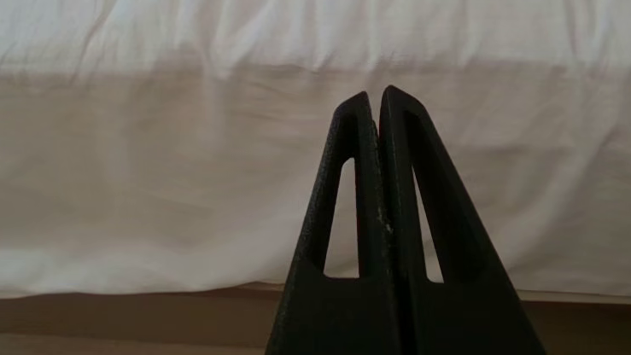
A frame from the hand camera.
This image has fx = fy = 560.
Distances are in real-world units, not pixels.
Q1. Next, the distance between the spot at pixel (516, 189) and the spot at pixel (24, 185). Use a full sentence.
A1. The straight-line distance between the spot at pixel (516, 189) and the spot at pixel (24, 185) is 38.1 cm.

Q2. Checking: how far is the spot at pixel (238, 241) from my camera right now? Use a full sentence.
A2. The spot at pixel (238, 241) is at a depth of 45.1 cm.

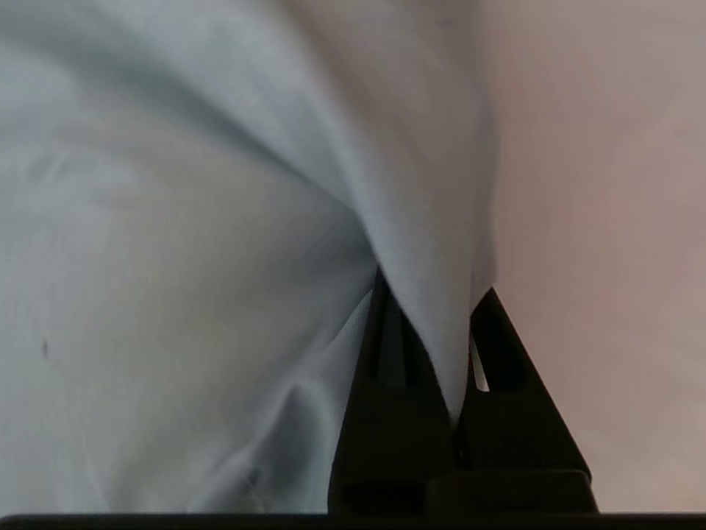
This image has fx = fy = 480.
Q3. Next, the distance between the spot at pixel (162, 155) and the spot at pixel (132, 185). Use a full sentence.
A3. The straight-line distance between the spot at pixel (162, 155) and the spot at pixel (132, 185) is 1.3 cm.

Q4. Checking: how far is the spot at pixel (129, 162) from my camera right now? Use a full sentence.
A4. The spot at pixel (129, 162) is at a depth of 14.9 cm.

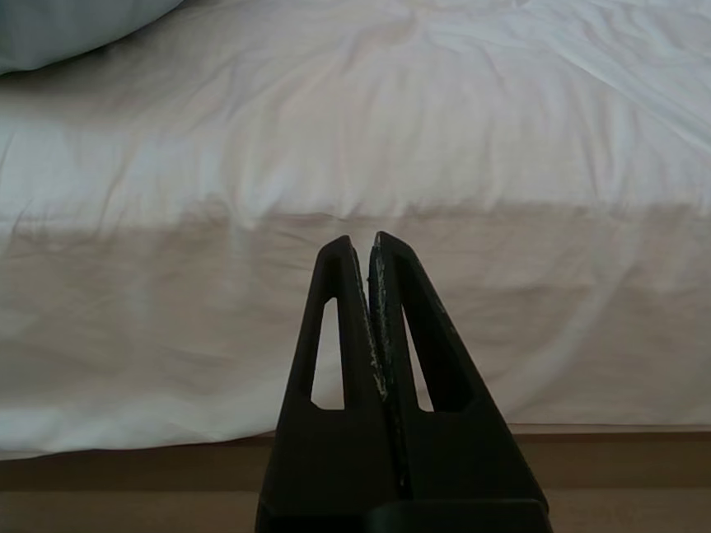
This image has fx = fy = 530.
Q5. Next, the distance between the spot at pixel (456, 34) and the spot at pixel (617, 476). Use a full sentence.
A5. The straight-line distance between the spot at pixel (456, 34) and the spot at pixel (617, 476) is 61.6 cm.

Q6. Checking: how far is the spot at pixel (158, 165) from my camera right now? Use a full sentence.
A6. The spot at pixel (158, 165) is at a depth of 34.7 cm.

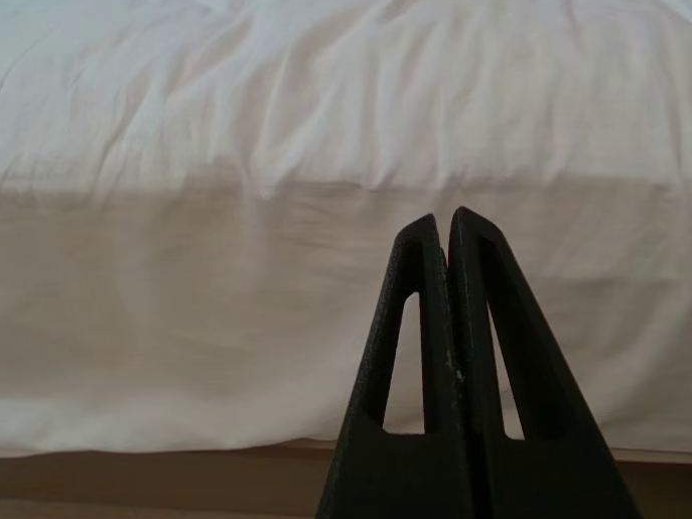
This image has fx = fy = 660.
Q7. Next, the distance between the spot at pixel (584, 51) and the spot at pixel (30, 28). Use a full sentence.
A7. The straight-line distance between the spot at pixel (584, 51) and the spot at pixel (30, 28) is 36.1 cm.

Q8. Checking: how far is the spot at pixel (25, 480) from my camera right now? Use a full sentence.
A8. The spot at pixel (25, 480) is at a depth of 78.9 cm.

